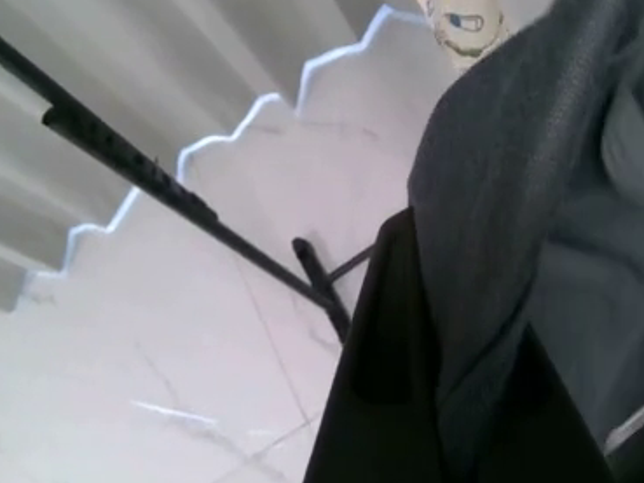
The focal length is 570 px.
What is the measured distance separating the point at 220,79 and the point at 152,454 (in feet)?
2.91

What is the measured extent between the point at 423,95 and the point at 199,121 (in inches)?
22.78

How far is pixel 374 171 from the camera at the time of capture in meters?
1.31

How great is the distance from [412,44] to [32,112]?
0.89m

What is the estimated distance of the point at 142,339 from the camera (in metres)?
1.39

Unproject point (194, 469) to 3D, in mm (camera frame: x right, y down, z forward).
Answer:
(-260, 475, 1198)

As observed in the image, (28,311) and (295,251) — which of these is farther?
(28,311)

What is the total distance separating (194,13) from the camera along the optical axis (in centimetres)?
127.5

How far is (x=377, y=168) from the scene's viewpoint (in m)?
1.31

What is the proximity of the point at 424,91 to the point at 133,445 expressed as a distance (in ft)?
3.43

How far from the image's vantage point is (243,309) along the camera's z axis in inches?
51.47

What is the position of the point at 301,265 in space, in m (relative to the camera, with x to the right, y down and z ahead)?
(-0.043, 0.056, 1.293)

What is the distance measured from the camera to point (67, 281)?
1565 mm

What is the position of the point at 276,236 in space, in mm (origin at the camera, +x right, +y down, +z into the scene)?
(-102, -12, 1352)

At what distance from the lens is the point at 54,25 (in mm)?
1195

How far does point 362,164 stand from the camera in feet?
4.37

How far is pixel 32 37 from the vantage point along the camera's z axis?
1193mm

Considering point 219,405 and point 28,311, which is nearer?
point 219,405

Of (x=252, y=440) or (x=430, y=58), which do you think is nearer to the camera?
(x=252, y=440)

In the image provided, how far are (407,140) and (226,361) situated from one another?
0.65 meters

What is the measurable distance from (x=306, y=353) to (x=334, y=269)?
0.627 ft
